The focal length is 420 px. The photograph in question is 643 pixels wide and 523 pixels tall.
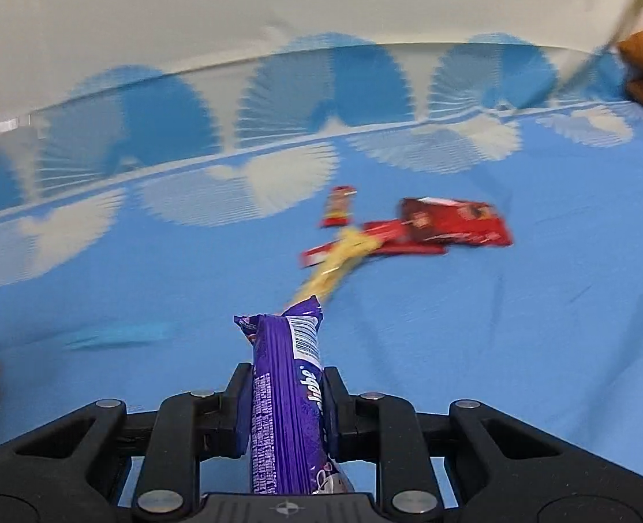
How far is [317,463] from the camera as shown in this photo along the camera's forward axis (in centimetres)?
10.0

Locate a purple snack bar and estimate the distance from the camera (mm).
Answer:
(287, 390), 122 mm

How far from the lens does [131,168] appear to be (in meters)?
0.570

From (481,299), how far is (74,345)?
375mm

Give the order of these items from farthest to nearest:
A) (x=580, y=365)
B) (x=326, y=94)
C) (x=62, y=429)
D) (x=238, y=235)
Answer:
(x=326, y=94) > (x=238, y=235) > (x=580, y=365) > (x=62, y=429)

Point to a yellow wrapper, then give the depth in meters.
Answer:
(339, 263), 0.381 meters

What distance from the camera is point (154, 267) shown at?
0.436 meters

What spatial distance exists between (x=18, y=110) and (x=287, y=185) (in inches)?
15.94

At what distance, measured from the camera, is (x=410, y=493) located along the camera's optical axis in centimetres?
5.9

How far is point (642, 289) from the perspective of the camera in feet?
1.113

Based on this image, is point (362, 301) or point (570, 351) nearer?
point (570, 351)

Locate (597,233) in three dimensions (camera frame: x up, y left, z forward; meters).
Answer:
(0.033, -0.309, 0.412)

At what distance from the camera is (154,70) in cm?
52.2

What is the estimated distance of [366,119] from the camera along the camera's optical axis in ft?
2.085

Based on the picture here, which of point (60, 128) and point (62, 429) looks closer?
point (62, 429)

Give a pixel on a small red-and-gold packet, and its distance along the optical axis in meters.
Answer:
(339, 205), 0.483 meters

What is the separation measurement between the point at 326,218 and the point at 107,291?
0.247m

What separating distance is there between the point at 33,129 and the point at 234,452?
60.7 cm

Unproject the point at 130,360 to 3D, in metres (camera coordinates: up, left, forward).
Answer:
(-0.085, 0.163, 0.340)

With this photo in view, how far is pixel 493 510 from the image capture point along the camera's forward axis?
0.172 feet
